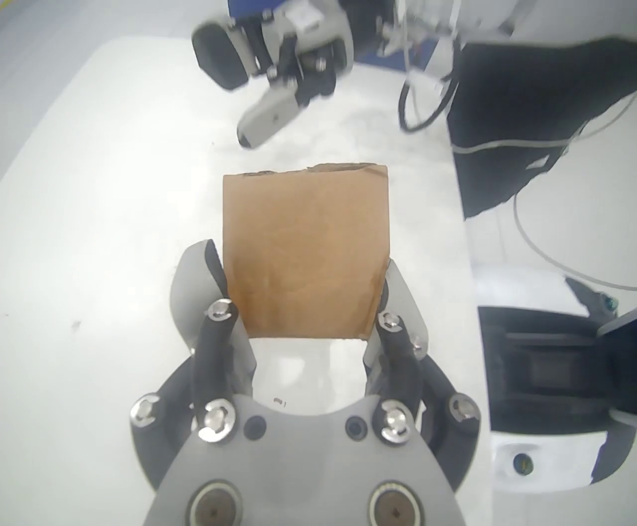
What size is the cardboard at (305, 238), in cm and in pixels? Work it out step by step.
Physical size ≈ 7.6 cm
Endpoints: (305, 169), (305, 336)
Size in pixels = 336 − 169 = 167 px
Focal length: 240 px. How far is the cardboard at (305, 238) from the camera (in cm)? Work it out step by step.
Distance = focal length × physical size ÷ size in pixels = 240 × 7.6 ÷ 167 = 10.9 cm
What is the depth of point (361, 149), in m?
0.328
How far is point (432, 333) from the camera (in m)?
0.248
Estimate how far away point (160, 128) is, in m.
0.307
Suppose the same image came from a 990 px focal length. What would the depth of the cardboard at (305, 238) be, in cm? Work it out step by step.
Distance = focal length × physical size ÷ size in pixels = 990 × 7.6 ÷ 167 = 45.1 cm
